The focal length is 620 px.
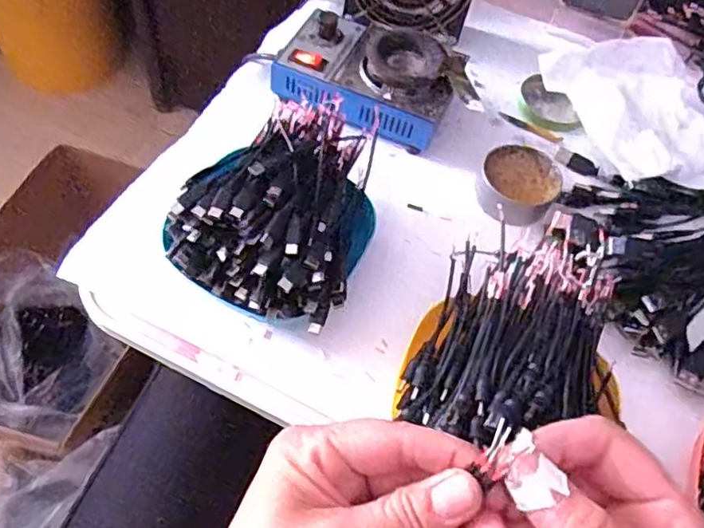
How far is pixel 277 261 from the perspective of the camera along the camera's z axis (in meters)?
0.396

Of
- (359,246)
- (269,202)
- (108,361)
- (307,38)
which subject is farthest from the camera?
(108,361)

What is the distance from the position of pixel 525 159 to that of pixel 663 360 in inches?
7.28

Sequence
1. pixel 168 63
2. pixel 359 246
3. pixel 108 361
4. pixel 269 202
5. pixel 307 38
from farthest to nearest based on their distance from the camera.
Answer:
pixel 168 63, pixel 108 361, pixel 307 38, pixel 359 246, pixel 269 202

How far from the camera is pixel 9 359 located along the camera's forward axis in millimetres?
760

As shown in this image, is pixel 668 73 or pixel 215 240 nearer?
pixel 215 240

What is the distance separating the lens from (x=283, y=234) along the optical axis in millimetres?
394

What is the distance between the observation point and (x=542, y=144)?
1.850ft

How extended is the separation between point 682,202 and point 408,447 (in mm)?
407

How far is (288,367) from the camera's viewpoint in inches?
16.59

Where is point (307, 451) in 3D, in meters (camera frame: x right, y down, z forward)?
(-0.017, 0.072, 0.236)

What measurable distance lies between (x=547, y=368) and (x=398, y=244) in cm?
15.6

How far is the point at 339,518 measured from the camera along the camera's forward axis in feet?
0.734

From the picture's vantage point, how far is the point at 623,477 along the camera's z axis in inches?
9.05

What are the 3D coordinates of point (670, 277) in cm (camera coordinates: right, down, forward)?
(24.1, 1.0, 48.7)

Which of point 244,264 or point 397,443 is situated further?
point 244,264

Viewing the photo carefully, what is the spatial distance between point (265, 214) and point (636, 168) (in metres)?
0.322

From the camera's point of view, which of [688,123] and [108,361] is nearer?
[688,123]

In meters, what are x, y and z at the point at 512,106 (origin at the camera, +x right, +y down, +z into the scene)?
(0.149, -0.147, 0.589)

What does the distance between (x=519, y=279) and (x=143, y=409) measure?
0.282 meters

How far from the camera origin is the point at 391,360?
430mm

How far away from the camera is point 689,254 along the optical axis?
1.648 ft
